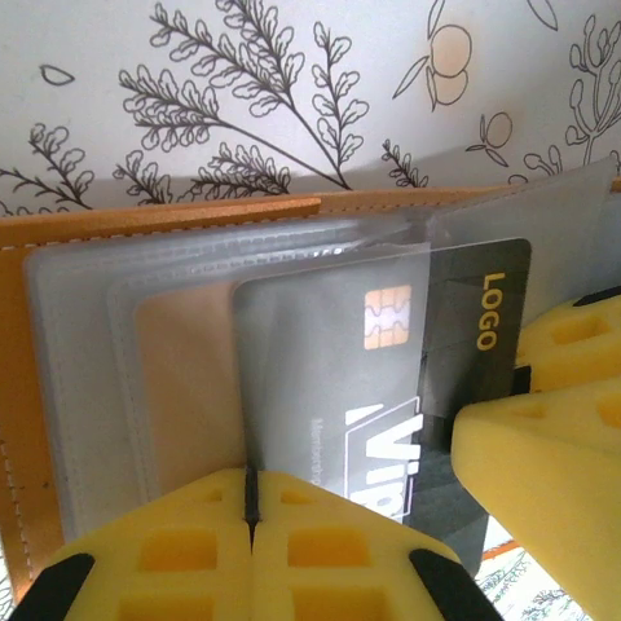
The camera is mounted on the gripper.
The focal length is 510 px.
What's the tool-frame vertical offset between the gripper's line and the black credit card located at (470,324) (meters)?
up: 0.030 m

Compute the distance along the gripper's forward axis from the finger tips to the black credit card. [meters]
0.011 m

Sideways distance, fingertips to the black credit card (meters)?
right: 0.039 m

